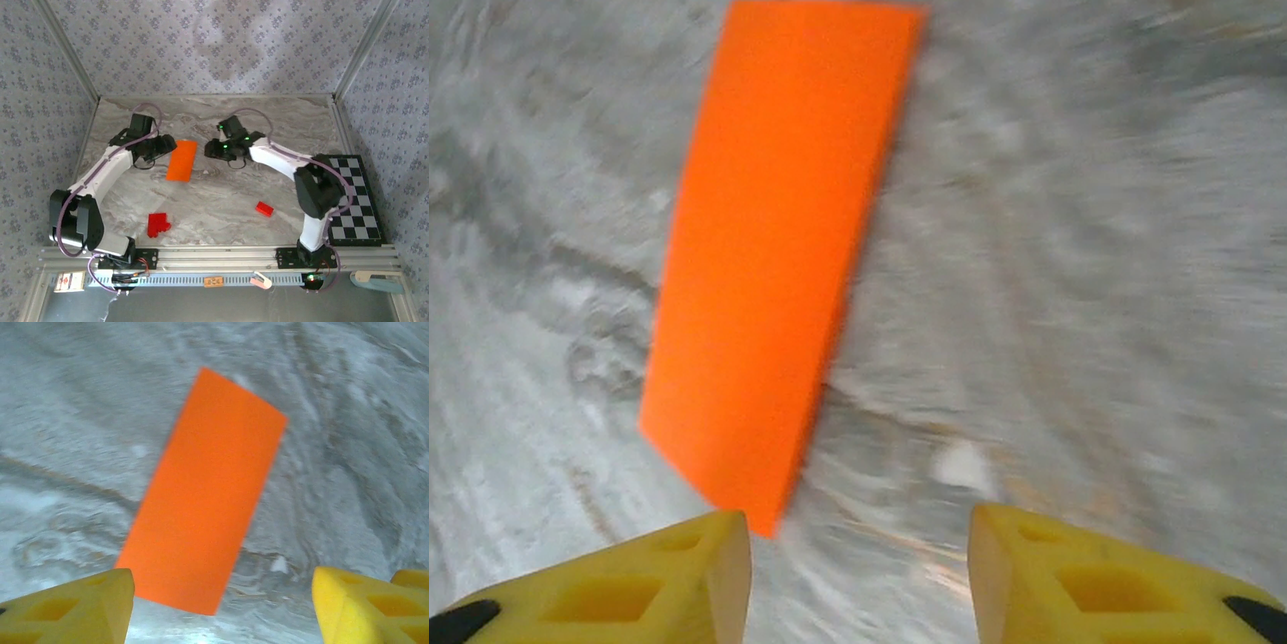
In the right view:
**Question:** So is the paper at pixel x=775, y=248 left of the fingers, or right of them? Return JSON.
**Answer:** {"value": "left"}

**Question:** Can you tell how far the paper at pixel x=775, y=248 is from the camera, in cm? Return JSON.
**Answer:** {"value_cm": 23.2}

